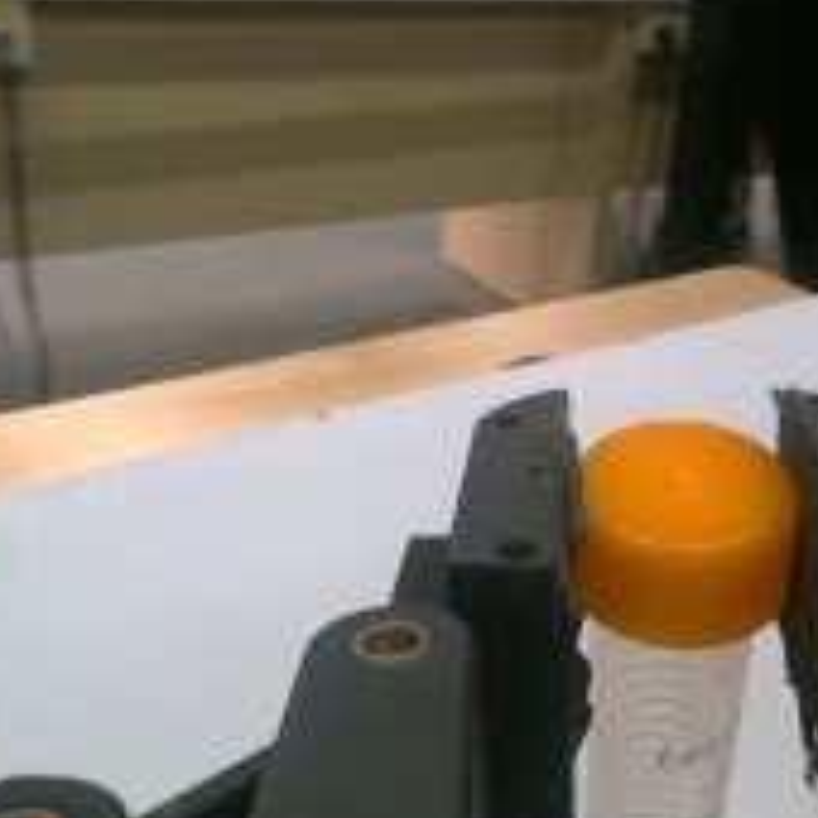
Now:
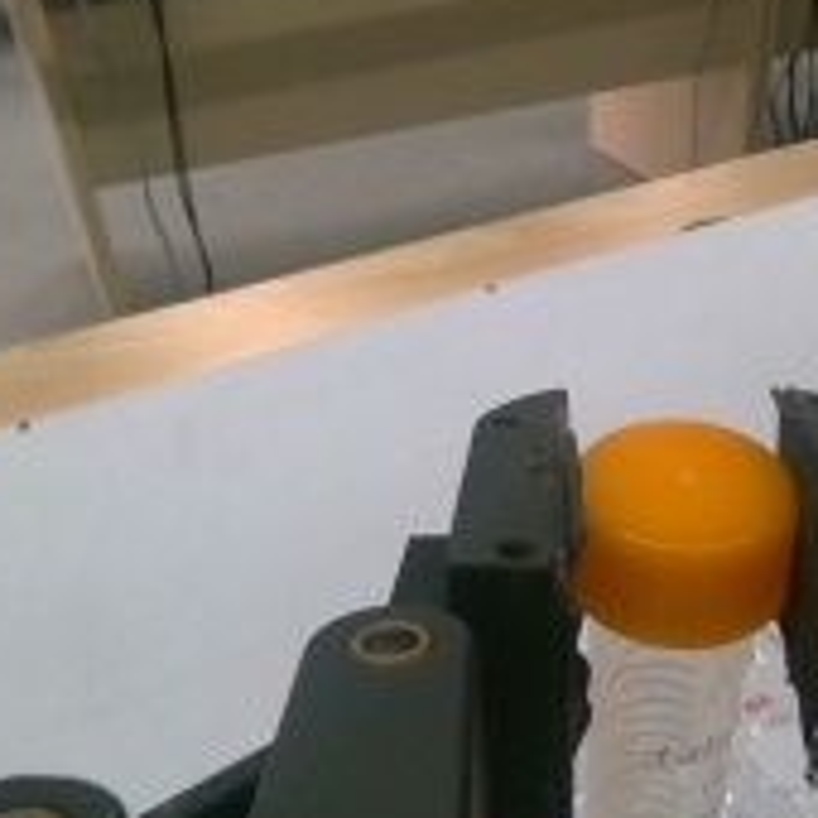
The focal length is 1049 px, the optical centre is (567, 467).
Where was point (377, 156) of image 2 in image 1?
[230, 252]
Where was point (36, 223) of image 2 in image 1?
out of view
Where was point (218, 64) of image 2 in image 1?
[70, 157]
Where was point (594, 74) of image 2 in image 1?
[448, 192]
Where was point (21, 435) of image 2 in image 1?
out of view
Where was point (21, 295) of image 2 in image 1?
out of view
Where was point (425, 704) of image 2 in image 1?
on the gripper
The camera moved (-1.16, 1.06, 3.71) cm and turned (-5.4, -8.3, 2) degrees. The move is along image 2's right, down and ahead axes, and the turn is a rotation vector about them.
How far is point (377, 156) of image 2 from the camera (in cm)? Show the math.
In image 1: (230, 252)
Lens distortion: small
Corrected for the turn = (230, 252) rotated by (5.4, 8.3, -2) degrees = (377, 165)
Disparity in y = 165 − 156 = 9 px, too small to triangulate
Depth by eye ≈ 241.8 cm
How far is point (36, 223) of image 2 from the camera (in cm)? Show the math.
In image 1: out of view, so can't triangulate
Depth by eye ≈ 223.6 cm
